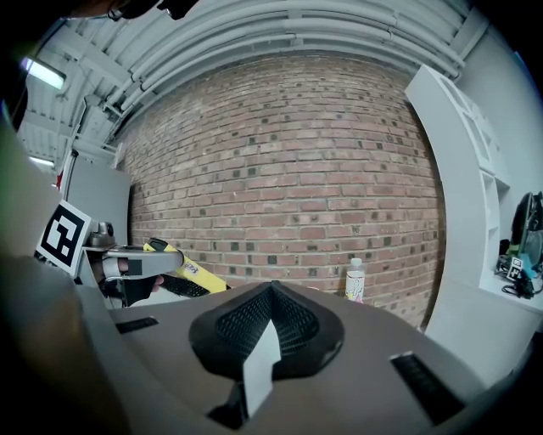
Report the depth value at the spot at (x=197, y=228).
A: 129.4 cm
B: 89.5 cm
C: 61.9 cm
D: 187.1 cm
C
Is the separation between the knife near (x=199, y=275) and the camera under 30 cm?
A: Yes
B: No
A
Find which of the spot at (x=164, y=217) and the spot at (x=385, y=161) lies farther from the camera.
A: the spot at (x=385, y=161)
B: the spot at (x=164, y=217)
B
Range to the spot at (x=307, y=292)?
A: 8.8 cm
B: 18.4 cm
A
